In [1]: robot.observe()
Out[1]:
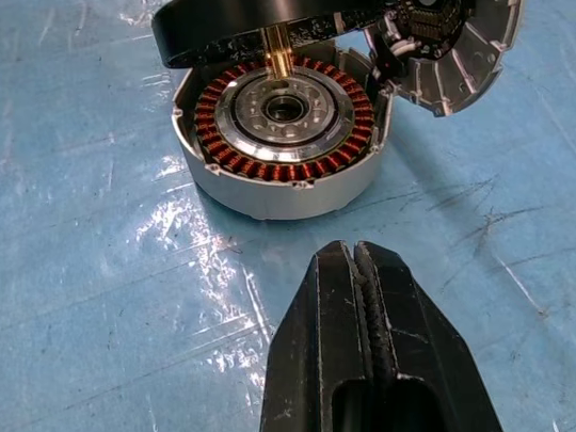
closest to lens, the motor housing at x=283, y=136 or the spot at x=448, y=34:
The spot at x=448, y=34.
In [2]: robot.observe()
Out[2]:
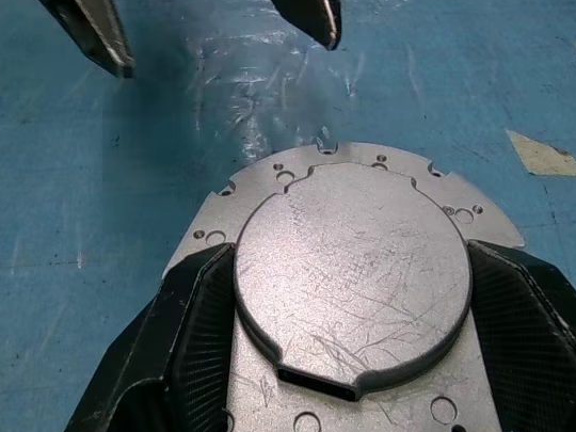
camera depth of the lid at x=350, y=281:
9.0 cm.
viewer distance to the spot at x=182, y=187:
16.9 cm.
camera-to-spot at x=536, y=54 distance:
23.2 cm.
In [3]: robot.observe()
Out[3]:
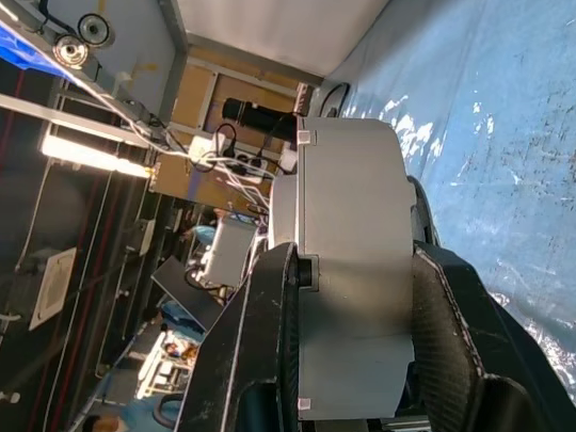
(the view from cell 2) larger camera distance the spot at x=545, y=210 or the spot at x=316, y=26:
The spot at x=545, y=210.
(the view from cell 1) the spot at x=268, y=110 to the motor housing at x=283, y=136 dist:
1.7 cm.
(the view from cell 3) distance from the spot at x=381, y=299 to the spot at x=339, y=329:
1.1 cm.
